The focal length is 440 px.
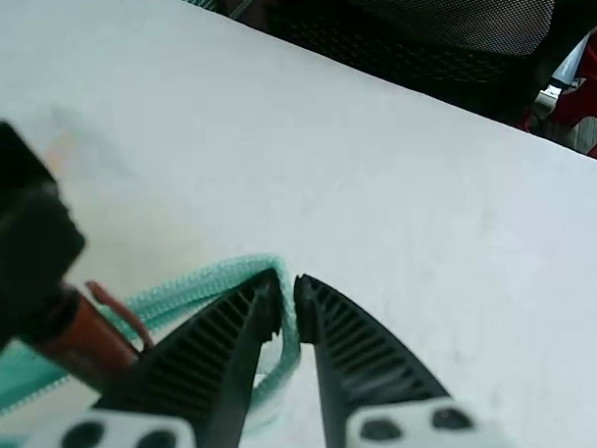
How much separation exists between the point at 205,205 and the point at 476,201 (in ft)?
0.667

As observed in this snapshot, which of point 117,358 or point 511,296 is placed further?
point 511,296

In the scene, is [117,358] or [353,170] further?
[353,170]

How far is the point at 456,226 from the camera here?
0.325m

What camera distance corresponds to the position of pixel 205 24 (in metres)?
0.380

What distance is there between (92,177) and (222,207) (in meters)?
0.094

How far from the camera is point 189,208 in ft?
1.039

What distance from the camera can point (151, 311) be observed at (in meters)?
0.150

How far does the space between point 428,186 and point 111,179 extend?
0.234 metres

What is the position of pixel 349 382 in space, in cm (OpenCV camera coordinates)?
(1.0, 3.2, 8.9)

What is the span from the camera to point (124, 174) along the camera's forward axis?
323 mm

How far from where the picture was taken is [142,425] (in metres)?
0.076

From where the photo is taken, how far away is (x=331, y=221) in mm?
321

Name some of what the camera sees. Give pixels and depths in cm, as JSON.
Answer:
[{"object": "teal fabric", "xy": [194, 287], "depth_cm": 15.1}]

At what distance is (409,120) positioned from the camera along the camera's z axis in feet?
1.173

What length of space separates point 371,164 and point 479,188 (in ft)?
0.283

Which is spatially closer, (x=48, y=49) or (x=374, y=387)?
(x=374, y=387)

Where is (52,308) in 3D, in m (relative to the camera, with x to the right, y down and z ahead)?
(-0.055, 0.019, 0.100)
